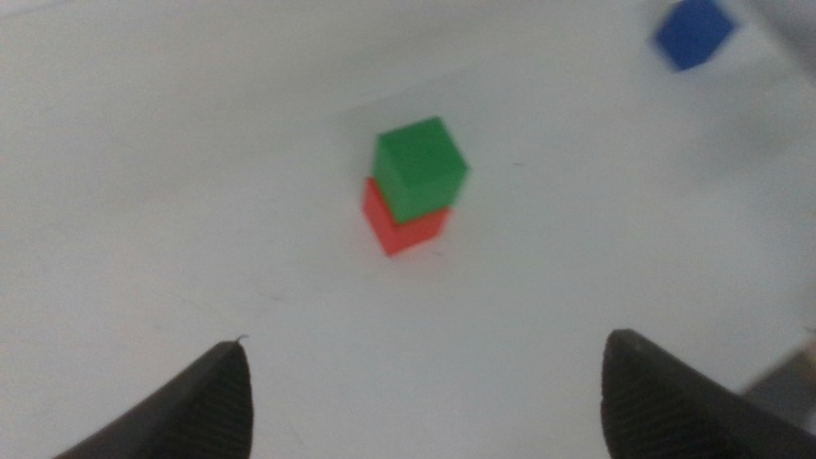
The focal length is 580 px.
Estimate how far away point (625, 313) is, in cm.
46.5
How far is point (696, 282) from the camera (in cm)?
48.5
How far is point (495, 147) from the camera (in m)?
0.523
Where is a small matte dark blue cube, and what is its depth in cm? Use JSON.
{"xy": [698, 26], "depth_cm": 57.6}
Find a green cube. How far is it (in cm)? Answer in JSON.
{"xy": [421, 166], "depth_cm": 38.7}
